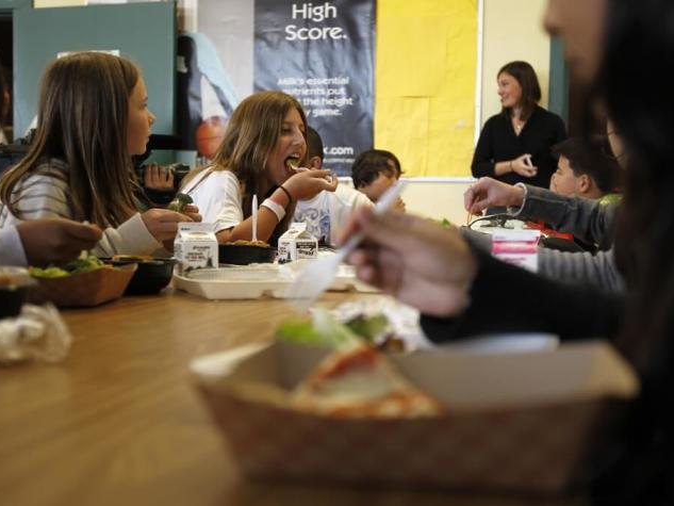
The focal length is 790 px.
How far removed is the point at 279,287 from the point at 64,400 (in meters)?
0.83

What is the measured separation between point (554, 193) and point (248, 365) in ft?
4.97

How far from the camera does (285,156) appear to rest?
3.09 m

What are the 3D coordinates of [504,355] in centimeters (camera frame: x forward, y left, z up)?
(47, -10, -6)

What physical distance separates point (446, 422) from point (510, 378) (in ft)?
0.28

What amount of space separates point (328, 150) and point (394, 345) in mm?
4228

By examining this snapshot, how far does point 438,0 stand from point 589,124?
4.09 meters

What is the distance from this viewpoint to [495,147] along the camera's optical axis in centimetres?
429

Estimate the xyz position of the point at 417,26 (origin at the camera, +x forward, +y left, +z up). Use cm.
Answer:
(459, -47, 133)

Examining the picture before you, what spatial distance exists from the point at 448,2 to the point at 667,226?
430 centimetres

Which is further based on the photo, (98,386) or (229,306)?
(229,306)

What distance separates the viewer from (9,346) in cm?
78

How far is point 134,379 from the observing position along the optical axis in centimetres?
73

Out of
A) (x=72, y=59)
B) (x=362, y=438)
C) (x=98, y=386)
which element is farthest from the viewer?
(x=72, y=59)

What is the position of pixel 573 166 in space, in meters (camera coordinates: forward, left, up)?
(3.27, -0.99, 0.36)

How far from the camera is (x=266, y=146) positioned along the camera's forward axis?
3.05 metres

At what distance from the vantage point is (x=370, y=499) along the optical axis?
426mm

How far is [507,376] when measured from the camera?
0.47 metres

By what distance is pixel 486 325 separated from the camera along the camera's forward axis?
710 mm

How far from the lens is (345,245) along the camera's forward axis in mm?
698

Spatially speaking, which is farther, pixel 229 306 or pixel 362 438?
pixel 229 306

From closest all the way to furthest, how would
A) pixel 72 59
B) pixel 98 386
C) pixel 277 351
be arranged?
pixel 277 351 < pixel 98 386 < pixel 72 59
